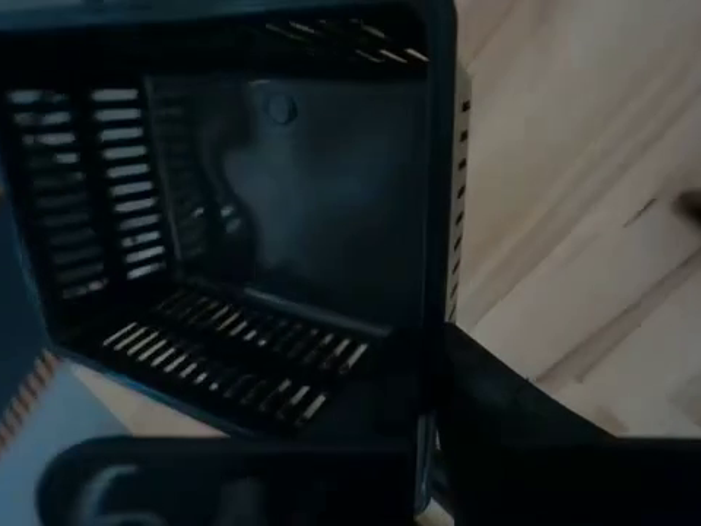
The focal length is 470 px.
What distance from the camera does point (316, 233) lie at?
0.605ft

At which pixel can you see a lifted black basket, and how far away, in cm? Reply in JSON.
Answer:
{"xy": [240, 219], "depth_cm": 19.8}

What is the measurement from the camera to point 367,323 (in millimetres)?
185

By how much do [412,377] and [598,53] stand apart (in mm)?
265

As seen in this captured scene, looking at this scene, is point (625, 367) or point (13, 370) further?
point (13, 370)

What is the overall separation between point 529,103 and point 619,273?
11.6cm

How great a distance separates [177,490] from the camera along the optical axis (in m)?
0.035

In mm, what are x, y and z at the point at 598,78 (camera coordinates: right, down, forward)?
(143, -107, 261)

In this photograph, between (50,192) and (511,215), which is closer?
(50,192)

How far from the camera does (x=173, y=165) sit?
0.668ft

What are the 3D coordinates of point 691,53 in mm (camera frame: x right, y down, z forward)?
(187, -115, 245)

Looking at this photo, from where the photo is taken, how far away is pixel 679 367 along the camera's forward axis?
0.880 ft

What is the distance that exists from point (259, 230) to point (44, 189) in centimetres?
7.5

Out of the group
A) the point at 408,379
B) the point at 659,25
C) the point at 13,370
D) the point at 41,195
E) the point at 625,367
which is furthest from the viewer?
the point at 13,370

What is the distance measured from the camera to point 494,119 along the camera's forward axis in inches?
11.15

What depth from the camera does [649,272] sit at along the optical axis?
0.267 meters

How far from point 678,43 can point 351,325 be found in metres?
0.239

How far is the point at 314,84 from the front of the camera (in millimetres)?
167
